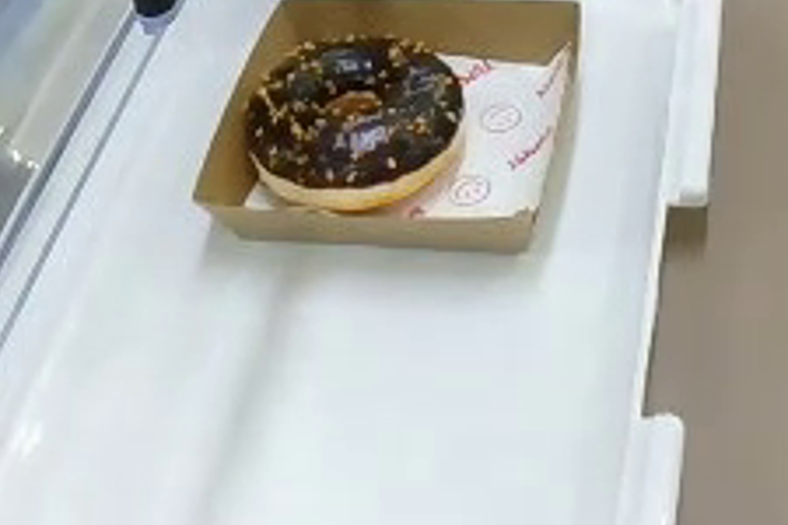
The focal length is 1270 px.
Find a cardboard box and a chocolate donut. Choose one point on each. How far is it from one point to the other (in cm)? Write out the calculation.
Cardboard box: pixel (509, 29), depth: about 56.4 cm
Chocolate donut: pixel (358, 117), depth: about 52.5 cm
Gap across the image: about 7.8 cm
Depth gap = 56.4 - 52.5 = 3.9 cm
Distance = sqrt(gap across the image^2 + depth gap^2) = sqrt(7.8^2 + 3.9^2) = 8.7 cm
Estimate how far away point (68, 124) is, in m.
0.302
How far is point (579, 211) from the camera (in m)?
0.505
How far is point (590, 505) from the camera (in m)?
0.421
